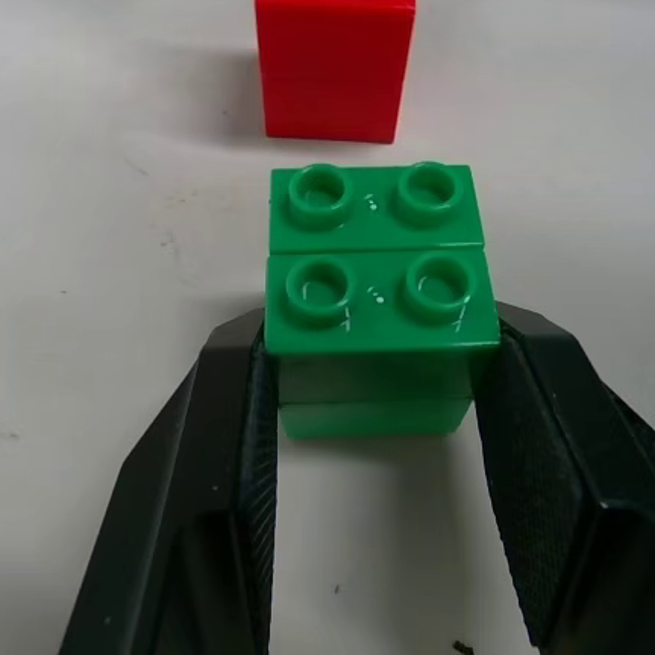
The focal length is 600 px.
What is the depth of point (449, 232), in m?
0.088
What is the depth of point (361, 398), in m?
0.091
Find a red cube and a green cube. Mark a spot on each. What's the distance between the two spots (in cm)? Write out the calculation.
Red cube: pixel (337, 31), depth ~ 10.7 cm
Green cube: pixel (378, 300), depth ~ 8.3 cm
Difference across the image ~ 4.8 cm
Depth difference = 10.7 - 8.3 = 2.4 cm
Straight-line distance = sqrt(difference across the image**2 + depth difference**2) = sqrt(4.8**2 + 2.4**2) = 5.4 cm
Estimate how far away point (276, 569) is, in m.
0.090
